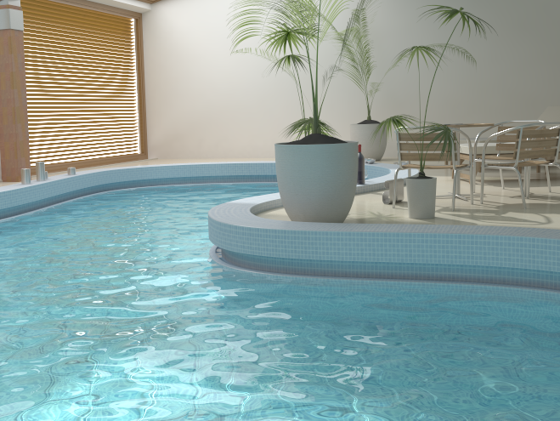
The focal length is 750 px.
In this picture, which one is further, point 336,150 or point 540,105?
point 540,105

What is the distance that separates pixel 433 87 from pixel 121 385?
11.4 meters

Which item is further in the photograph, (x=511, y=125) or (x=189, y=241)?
(x=511, y=125)

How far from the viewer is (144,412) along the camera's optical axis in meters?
2.96

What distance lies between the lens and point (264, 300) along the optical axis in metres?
4.66

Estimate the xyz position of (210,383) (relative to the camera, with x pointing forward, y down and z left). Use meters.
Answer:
(3.27, 0.74, 0.30)

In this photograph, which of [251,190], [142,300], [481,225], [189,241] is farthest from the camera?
[251,190]

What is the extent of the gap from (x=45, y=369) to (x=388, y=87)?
1131 centimetres

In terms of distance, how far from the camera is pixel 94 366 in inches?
138

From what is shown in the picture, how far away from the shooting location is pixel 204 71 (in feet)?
49.2

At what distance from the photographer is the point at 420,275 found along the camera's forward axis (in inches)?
202

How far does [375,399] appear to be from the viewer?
120 inches

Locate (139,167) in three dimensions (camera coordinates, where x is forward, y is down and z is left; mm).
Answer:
(12075, -687, 2264)

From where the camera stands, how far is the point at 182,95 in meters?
15.2

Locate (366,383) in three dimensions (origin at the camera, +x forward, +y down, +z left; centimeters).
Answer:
(323, 73, -36)

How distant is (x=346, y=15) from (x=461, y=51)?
2609 mm

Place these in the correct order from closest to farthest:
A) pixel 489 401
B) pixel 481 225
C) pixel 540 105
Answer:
pixel 489 401 < pixel 481 225 < pixel 540 105

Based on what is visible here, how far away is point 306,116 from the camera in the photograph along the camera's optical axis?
47.5 ft

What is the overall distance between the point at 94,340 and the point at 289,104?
11052 mm

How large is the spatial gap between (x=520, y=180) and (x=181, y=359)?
13.3 feet

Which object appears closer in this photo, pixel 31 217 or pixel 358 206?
pixel 358 206

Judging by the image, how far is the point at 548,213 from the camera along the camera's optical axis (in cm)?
629

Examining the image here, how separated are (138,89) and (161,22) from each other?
1.44m
